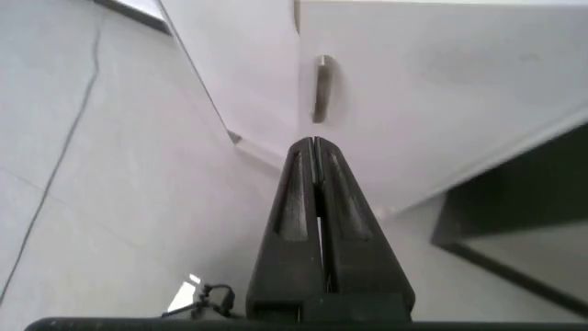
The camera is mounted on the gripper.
Along the camera's viewing axis, the spot at (x=403, y=253) is 996mm out.
Along the camera's viewing axis, the spot at (x=539, y=206) is 586mm out.
Along the camera's viewing axis, the spot at (x=517, y=206) is 651mm out.
Along the camera's viewing axis, the spot at (x=488, y=224) is 733mm out.
Along the camera's viewing axis, the spot at (x=264, y=199) is 1008mm out.
Along the camera's viewing axis, the spot at (x=571, y=196) is 519mm out.
